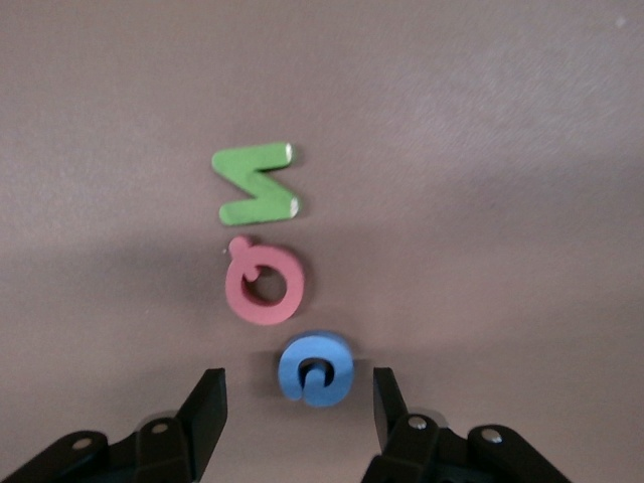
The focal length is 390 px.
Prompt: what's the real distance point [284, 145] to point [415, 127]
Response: Around 5.1 centimetres.

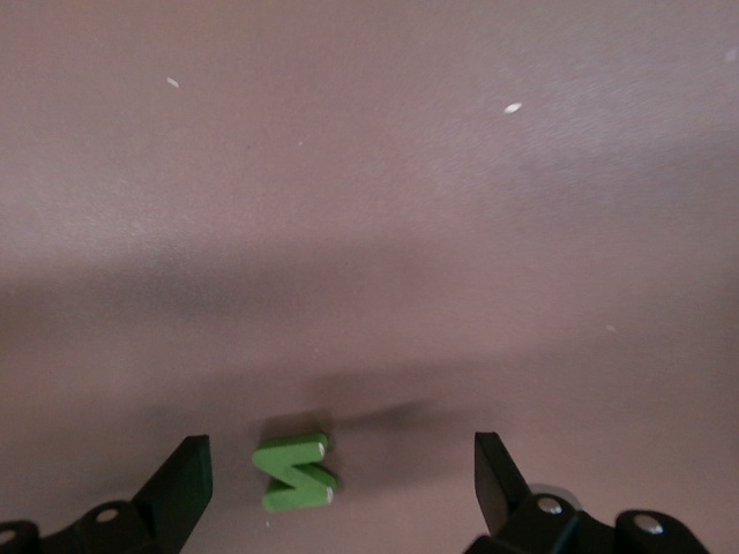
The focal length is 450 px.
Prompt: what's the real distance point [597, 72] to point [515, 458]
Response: Around 16.2 centimetres.

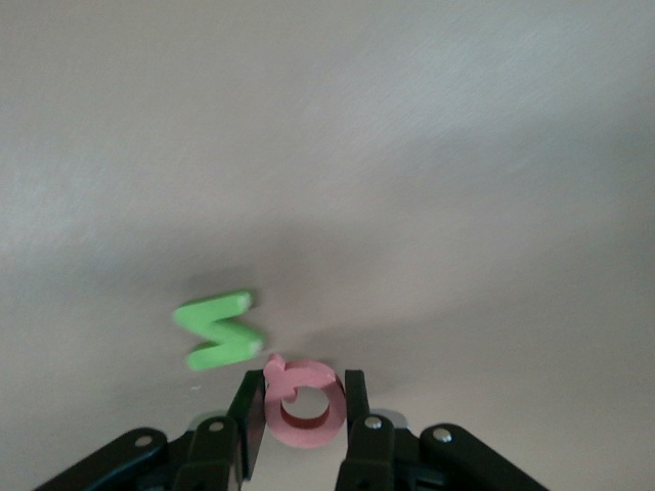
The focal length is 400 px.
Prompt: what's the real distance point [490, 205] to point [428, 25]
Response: Around 7.9 centimetres.

